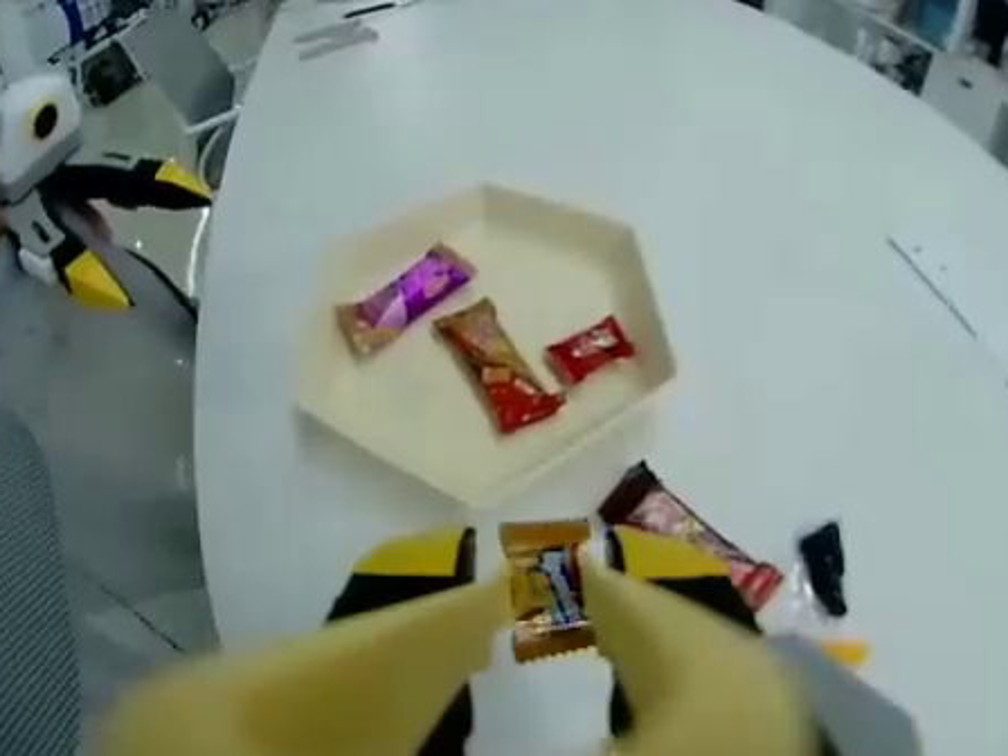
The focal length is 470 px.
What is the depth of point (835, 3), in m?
1.706
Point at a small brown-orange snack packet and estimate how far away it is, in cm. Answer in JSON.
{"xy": [547, 608], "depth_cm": 11.0}
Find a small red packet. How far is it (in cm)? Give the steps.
Location: (599, 345)
Opposite edges: (553, 370), (623, 334)
Size in the image = sqrt((623 - 553)**2 + (370 - 334)**2) = 79 px
True size ~ 4.4 cm
Distance from the camera = focal length * true size / size in the image = 470 * 4.4 / 79 = 26.2 cm
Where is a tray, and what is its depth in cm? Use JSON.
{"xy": [559, 266], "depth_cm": 31.2}
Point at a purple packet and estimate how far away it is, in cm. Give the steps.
Location: (383, 316)
Opposite edges: (345, 335), (466, 261)
Size in the image = sqrt((466 - 345)**2 + (335 - 261)**2) = 142 px
True size ~ 8.8 cm
Distance from the camera = focal length * true size / size in the image = 470 * 8.8 / 142 = 29.1 cm
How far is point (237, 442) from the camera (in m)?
0.232
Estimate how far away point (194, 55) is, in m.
1.019
